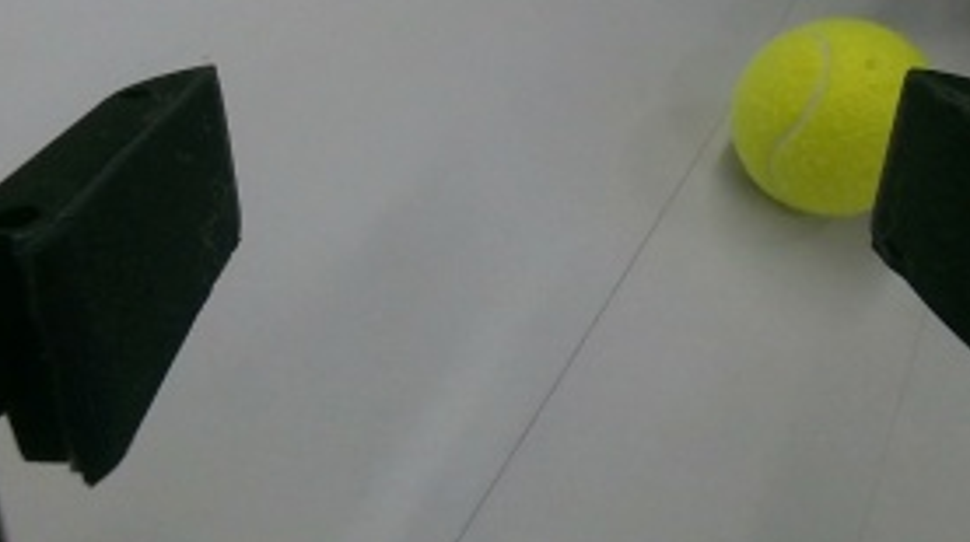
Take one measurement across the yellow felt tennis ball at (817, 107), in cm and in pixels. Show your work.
Actual size ≈ 6.5 cm
Endpoints: (780, 205), (852, 19)
Size in the image = √((852 − 780)² + (205 − 19)²) = 199 px
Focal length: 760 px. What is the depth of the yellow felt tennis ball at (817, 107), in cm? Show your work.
Depth = focal length × actual size / size in the image = 760 × 6.5 / 199 = 24.8 cm
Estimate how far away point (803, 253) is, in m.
0.265
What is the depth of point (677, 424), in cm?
22.0
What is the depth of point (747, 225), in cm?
26.8
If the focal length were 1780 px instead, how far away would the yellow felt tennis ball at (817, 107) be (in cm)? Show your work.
Depth = focal length × actual size / size in the image = 1780 × 6.5 / 199 = 58.1 cm
